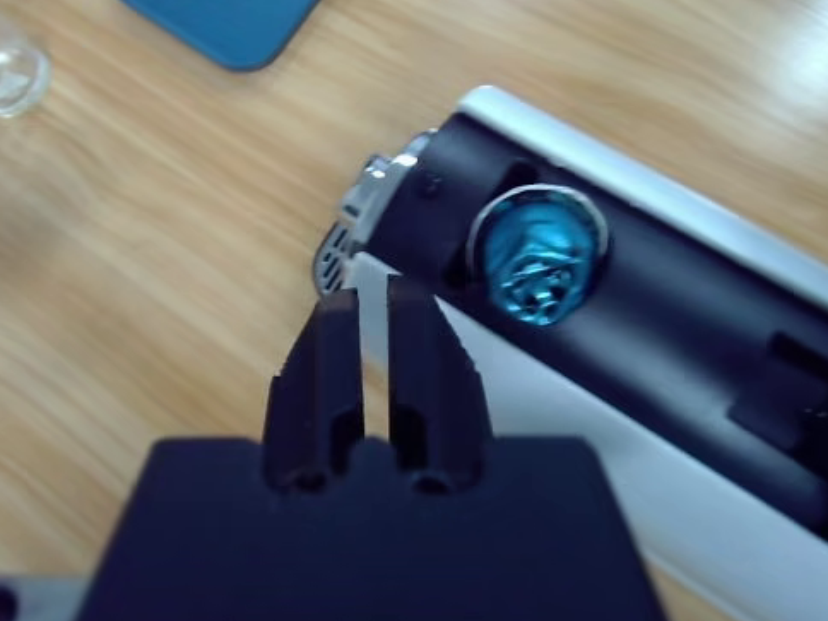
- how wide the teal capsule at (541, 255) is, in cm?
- 3.5 centimeters
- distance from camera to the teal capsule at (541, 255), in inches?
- 5.1 inches
